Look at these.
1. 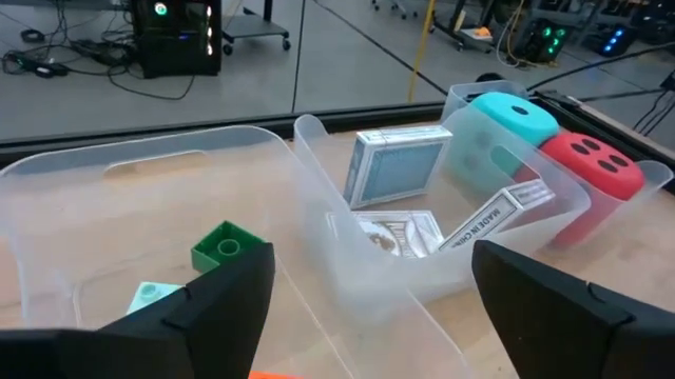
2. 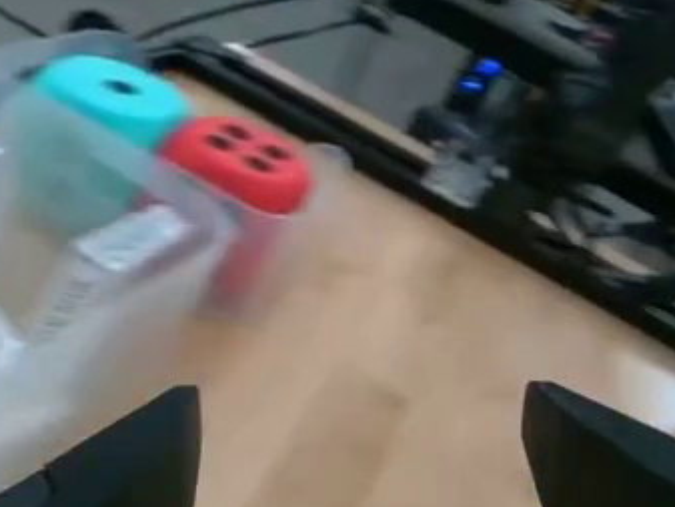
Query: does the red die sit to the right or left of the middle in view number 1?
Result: right
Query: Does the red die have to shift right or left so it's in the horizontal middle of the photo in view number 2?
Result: right
